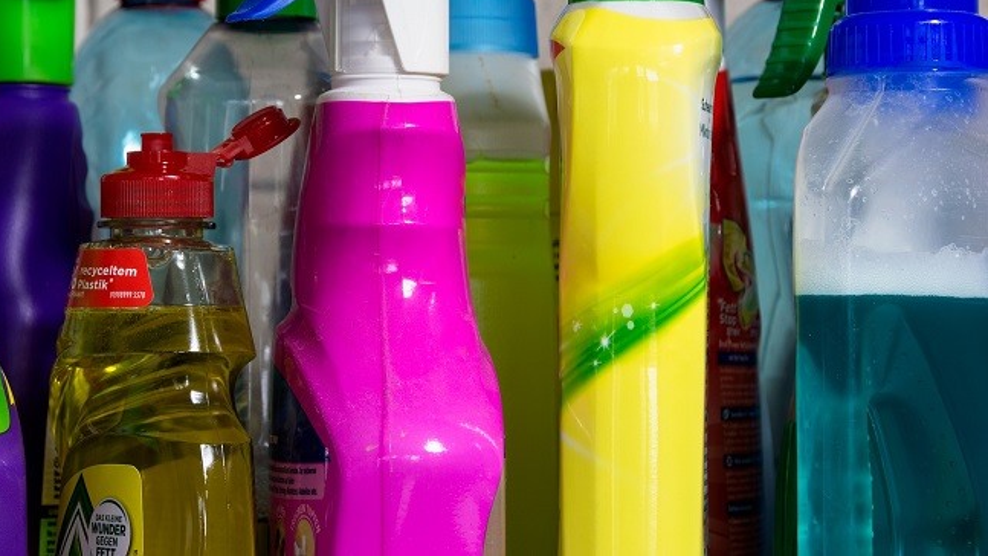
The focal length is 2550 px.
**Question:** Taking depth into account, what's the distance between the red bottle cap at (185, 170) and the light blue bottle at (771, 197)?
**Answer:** 28.1 cm

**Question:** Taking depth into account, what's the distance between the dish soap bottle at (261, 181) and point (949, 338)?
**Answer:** 24.6 cm

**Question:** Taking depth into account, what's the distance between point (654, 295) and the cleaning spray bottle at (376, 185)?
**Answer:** 9.6 cm

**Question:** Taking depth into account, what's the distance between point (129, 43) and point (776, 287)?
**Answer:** 28.4 cm

